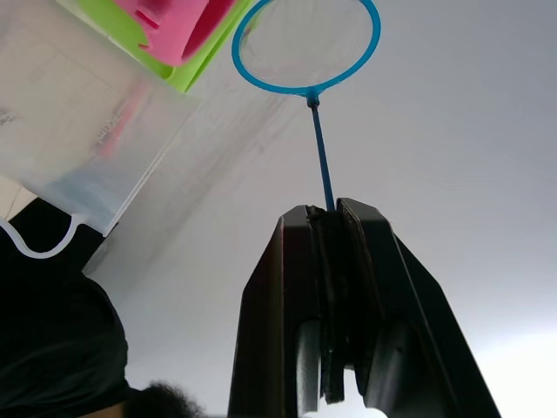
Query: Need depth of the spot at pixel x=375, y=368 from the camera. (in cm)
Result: The spot at pixel x=375, y=368 sits 6.2 centimeters from the camera.
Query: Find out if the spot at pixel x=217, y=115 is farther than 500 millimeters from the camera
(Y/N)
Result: Y
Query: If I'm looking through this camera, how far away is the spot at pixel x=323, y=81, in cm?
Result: The range from the camera to the spot at pixel x=323, y=81 is 16.3 centimeters.
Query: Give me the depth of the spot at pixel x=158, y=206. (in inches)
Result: In this image, the depth of the spot at pixel x=158, y=206 is roughly 35.2 inches.
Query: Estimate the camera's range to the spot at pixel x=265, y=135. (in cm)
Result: The distance from the camera to the spot at pixel x=265, y=135 is 83.6 centimeters.
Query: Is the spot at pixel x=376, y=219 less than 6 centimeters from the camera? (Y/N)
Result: N
